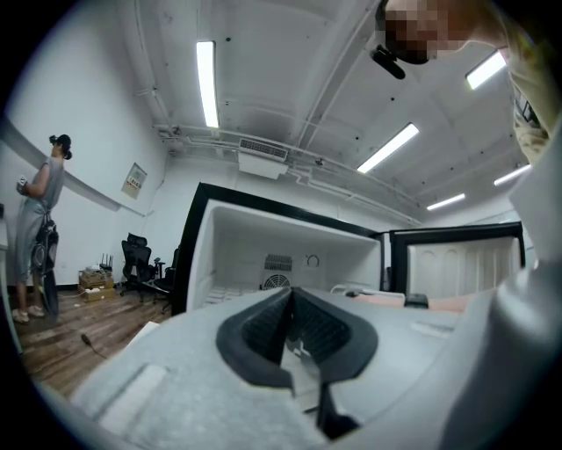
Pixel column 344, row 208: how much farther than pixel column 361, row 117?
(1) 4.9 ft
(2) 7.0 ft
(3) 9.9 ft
(1) 4.9 ft
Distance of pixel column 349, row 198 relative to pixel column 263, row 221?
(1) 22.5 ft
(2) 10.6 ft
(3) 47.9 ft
(2) 10.6 ft
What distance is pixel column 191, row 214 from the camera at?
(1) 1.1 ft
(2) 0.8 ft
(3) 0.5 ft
(3) 0.5 ft
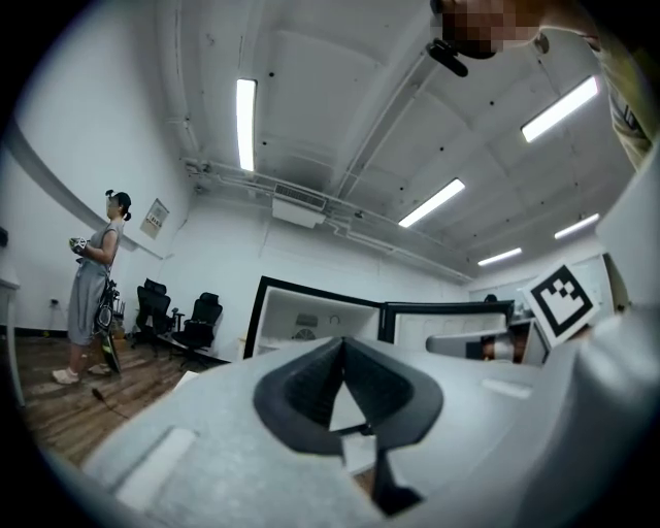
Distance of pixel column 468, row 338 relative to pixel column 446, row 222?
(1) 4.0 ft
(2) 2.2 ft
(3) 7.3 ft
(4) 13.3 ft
(4) 13.3 ft
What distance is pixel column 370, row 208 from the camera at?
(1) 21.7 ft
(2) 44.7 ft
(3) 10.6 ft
(3) 10.6 ft
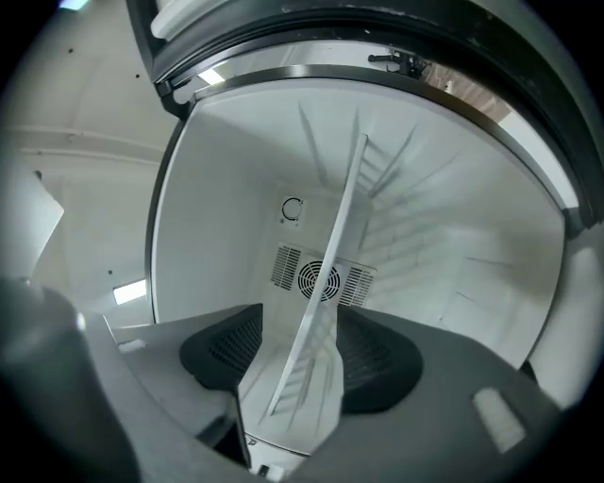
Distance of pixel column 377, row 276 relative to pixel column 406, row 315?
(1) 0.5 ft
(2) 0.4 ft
(2) 0.4 ft
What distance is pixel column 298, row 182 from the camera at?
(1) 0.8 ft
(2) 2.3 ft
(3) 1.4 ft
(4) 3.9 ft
(1) 0.8 ft
